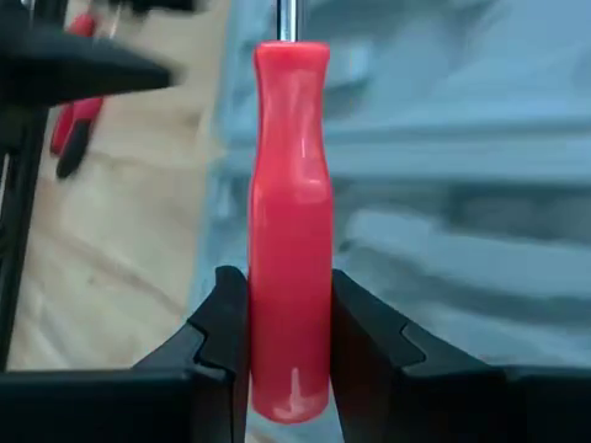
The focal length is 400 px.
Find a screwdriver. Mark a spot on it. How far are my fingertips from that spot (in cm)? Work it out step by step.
Where the fingertips would meet: at (289, 291), depth ~ 10.9 cm
Screwdriver: at (291, 192), depth ~ 8.6 cm
Ahead = object depth - fingertip depth = 8.6 - 10.9 = -2.3 cm
Right of the fingertips ~ -0.2 cm
Down from the fingertips ~ -2.5 cm
Distance = sqrt(ahead**2 + right**2 + down**2) = sqrt((-2.3)**2 + (-0.2)**2 + (-2.5)**2) = 3.4 cm
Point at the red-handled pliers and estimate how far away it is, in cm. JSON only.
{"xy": [76, 118], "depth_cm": 39.9}
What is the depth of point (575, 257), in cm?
12.1
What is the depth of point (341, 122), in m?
0.186
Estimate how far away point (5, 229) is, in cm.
51.2
